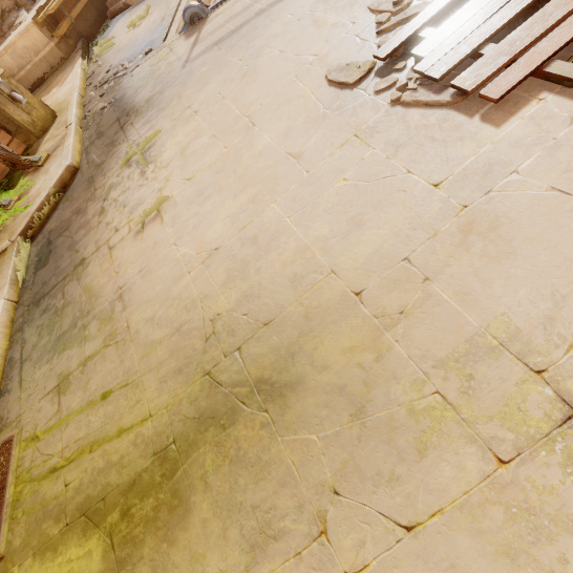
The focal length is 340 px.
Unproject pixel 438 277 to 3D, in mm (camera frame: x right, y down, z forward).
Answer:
(1053, -66, 2339)

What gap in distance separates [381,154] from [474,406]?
219 centimetres

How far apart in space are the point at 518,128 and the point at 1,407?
19.4 feet

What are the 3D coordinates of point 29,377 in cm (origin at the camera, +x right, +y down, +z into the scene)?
(-301, 106, 396)

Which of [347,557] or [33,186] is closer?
[347,557]

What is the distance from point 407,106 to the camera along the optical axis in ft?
10.3

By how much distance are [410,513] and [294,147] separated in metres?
3.32

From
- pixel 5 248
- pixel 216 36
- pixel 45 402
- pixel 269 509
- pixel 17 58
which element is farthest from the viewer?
pixel 17 58

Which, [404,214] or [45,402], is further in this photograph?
[45,402]

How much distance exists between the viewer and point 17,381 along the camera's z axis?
3896 mm

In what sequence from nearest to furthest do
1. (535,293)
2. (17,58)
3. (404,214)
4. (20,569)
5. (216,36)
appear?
(535,293) < (404,214) < (20,569) < (216,36) < (17,58)

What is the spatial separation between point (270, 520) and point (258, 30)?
6336mm

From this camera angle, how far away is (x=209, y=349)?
296 cm

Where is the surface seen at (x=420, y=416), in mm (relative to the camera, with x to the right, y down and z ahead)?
(802, 774, 2042)

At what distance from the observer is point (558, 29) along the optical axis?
8.58ft

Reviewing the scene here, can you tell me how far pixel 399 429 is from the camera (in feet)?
6.76

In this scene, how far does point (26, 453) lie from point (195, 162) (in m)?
3.74

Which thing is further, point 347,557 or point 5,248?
point 5,248

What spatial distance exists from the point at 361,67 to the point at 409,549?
420 centimetres

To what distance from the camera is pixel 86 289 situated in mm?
4228

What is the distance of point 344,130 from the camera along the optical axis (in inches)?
133

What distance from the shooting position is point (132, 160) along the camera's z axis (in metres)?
5.22

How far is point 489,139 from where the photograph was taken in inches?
103
